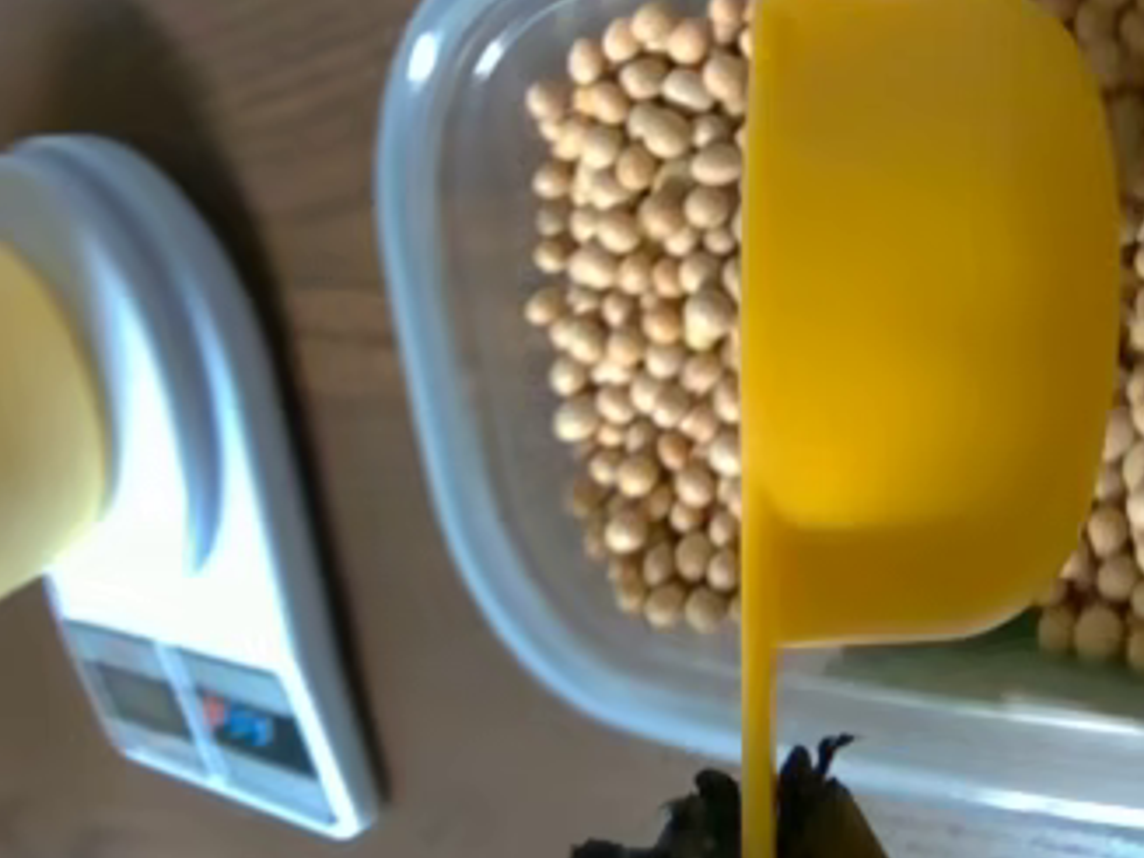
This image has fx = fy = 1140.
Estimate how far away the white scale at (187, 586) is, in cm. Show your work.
Actual size ~ 21.6 cm
Edge pixels: (62, 138), (250, 802)
Apparent size = sqrt((250 - 62)**2 + (802 - 138)**2) = 690 px
Depth = focal length * actual size / apparent size = 1140 * 21.6 / 690 = 35.7 cm
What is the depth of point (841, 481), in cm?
9.8
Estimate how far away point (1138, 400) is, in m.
0.142
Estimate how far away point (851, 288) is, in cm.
9.7
